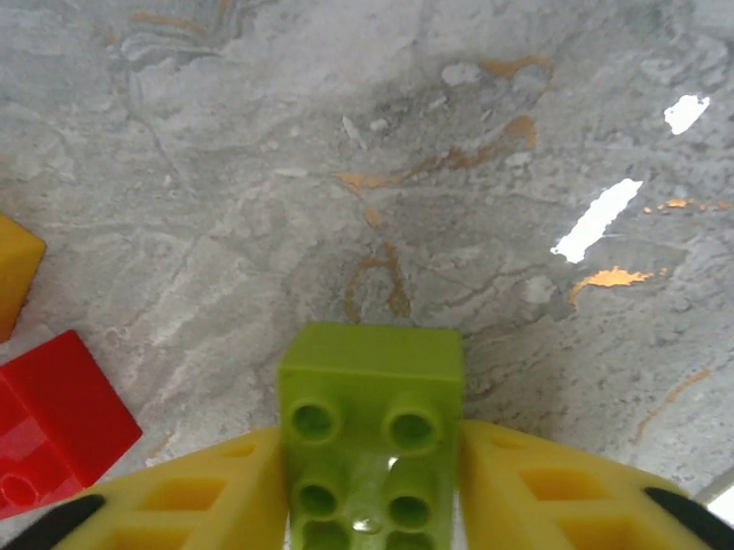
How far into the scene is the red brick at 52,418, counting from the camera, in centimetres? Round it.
9 cm
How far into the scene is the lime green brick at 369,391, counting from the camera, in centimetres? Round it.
8 cm
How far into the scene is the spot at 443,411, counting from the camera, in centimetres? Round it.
8 cm
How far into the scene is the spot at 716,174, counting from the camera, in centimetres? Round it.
7 cm
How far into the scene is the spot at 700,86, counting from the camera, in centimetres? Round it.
7 cm
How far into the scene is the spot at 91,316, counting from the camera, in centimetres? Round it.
10 cm
